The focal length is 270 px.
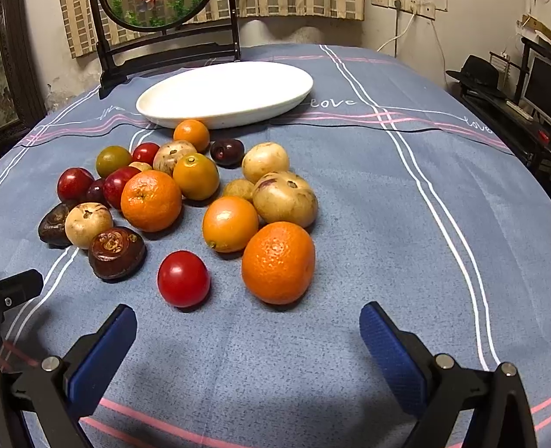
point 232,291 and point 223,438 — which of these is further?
point 232,291

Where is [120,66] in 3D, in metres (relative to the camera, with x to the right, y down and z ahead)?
(-0.386, -0.414, 0.518)

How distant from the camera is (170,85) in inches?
15.35

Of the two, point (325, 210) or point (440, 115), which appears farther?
point (440, 115)

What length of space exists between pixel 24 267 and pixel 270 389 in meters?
0.23

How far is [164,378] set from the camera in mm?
113

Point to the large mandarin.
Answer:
[278, 263]

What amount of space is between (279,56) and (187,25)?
2.241ft

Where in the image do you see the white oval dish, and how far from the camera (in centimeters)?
(225,93), 38.5 centimeters

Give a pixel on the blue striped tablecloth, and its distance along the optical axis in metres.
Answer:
(384,250), 0.173 metres

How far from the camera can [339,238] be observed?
182 mm

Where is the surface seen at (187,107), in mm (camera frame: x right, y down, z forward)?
(-126, -172, 353)

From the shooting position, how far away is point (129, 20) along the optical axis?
0.44 m

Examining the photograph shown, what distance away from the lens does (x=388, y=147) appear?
10.42 inches

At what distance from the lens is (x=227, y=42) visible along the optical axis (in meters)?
1.03

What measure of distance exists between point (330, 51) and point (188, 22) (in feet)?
2.29

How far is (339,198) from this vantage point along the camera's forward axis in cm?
21.0

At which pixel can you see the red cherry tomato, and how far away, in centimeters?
[183,278], 13.6 centimeters

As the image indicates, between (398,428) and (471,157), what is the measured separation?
29.8cm

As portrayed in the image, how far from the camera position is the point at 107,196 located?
19.4 centimetres

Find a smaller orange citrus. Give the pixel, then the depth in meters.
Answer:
(230, 224), 0.160 meters

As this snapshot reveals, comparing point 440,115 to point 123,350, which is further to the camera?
point 440,115
